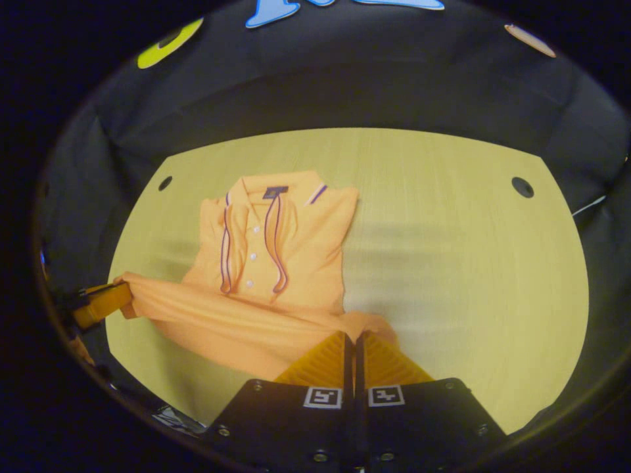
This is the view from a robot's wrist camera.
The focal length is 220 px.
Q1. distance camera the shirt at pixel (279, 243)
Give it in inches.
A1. 11.1 in

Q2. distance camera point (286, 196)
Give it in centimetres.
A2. 34.8 cm

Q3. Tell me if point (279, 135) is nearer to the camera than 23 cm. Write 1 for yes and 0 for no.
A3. 0

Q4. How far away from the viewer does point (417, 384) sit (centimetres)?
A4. 5.9 cm

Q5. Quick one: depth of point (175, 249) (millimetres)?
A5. 349 mm

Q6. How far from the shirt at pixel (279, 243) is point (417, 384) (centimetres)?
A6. 24.7 cm

